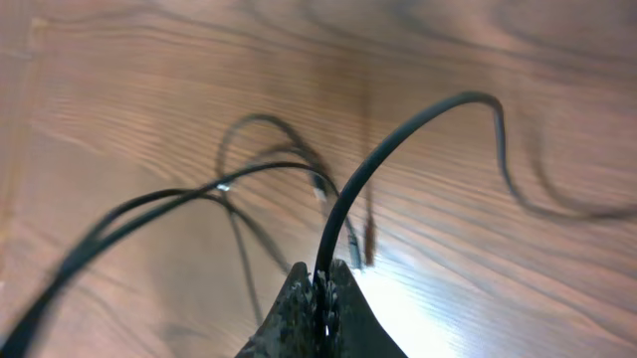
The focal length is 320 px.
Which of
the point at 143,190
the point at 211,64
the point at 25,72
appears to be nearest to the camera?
the point at 211,64

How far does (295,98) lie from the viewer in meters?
0.375

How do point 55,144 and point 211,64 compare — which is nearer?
point 211,64

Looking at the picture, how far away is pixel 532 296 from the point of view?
0.268 m

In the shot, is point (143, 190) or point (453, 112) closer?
point (453, 112)

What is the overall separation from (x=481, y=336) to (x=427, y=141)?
7.16 inches

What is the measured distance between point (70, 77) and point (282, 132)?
48.0 centimetres

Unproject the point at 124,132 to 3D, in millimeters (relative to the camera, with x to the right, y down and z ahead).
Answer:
(-305, -71, 513)

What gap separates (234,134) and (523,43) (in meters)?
0.321

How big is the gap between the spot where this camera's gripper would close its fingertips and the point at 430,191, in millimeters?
240

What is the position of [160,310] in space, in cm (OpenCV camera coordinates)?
(-22.4, 19.3, 46.4)

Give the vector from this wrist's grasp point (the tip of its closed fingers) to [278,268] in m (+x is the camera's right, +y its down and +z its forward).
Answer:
(-0.044, 0.072, 0.284)

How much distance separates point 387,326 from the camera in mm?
321

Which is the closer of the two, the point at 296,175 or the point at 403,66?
the point at 403,66

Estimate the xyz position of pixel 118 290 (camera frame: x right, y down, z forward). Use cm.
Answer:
(-31.2, 18.0, 50.7)

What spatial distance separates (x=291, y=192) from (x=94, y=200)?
388 mm

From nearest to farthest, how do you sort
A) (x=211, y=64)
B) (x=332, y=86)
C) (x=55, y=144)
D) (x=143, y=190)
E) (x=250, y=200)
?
(x=332, y=86), (x=250, y=200), (x=211, y=64), (x=143, y=190), (x=55, y=144)

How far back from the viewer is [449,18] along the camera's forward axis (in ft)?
0.997

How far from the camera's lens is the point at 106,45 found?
0.543 meters

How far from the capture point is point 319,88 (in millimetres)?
362

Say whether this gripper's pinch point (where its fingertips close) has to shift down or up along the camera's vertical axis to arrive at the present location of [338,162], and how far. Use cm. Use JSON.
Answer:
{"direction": "up", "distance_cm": 5.1}

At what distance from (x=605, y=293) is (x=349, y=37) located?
32.2cm

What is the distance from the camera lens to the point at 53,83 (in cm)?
61.4

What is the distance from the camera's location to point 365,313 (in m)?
0.066

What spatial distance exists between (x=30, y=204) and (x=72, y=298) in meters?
0.225

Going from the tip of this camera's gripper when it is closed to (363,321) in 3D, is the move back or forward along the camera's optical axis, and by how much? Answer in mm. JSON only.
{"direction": "back", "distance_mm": 31}

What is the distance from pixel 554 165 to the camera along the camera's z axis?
0.264m
